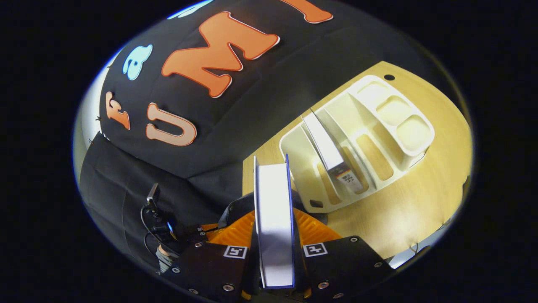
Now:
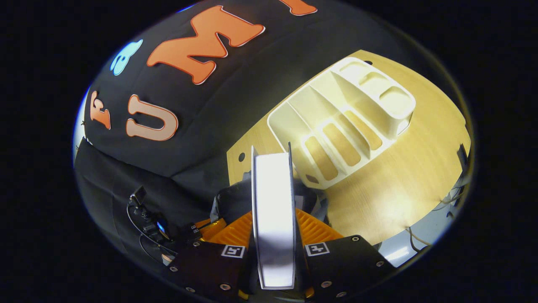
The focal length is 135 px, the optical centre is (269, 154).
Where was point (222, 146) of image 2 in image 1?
[238, 156]
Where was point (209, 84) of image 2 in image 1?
[225, 97]
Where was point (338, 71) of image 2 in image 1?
[356, 93]
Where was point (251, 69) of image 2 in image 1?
[268, 83]
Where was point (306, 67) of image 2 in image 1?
[325, 82]
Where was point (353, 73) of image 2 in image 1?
[371, 96]
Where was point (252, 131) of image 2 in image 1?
[269, 143]
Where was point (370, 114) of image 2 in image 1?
[385, 141]
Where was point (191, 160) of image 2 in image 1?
[207, 166]
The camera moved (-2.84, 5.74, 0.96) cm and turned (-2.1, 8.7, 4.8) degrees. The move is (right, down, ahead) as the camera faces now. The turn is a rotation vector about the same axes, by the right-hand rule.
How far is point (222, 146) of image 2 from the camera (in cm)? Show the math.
Same point in image 1: (238, 156)
Lens distortion: small
Without the rotation = (238, 156) rotated by (2.1, -8.7, -4.8) degrees = (216, 155)
Disparity in y = 155 - 146 = 9 px, too small to triangulate
Depth by eye ≈ 80.3 cm
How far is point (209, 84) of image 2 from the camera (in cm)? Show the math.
Same point in image 1: (225, 97)
Lens distortion: too large to triangulate
Depth by eye ≈ 42.8 cm
